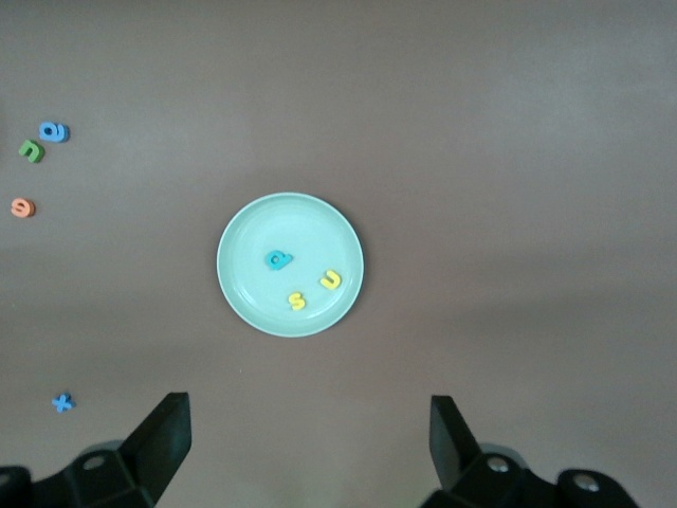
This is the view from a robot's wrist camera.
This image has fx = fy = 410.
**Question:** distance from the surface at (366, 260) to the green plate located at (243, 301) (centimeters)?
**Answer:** 18.2 centimeters

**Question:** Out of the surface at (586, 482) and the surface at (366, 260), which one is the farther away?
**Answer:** the surface at (366, 260)

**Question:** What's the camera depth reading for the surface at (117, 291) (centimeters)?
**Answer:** 59.2 centimeters

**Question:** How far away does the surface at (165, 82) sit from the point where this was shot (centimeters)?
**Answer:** 53.8 centimeters

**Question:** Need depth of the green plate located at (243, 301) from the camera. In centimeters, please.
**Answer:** 57.9 centimeters

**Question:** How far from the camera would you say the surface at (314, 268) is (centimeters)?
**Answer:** 57.4 centimeters

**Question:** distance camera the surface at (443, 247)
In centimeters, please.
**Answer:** 57.3 centimeters

